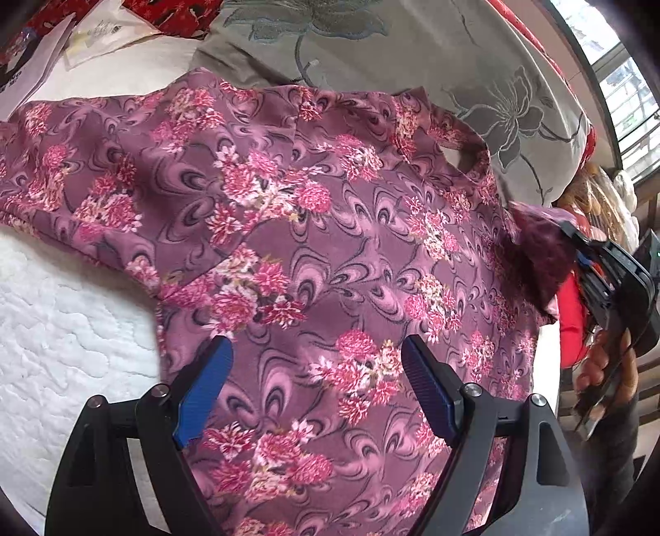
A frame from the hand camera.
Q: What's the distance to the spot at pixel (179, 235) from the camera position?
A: 4.9in
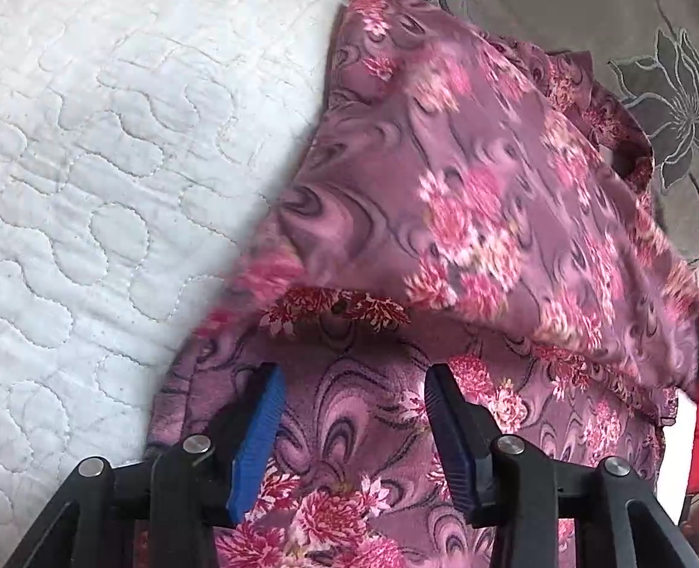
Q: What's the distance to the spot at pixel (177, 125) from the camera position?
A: 4.6in
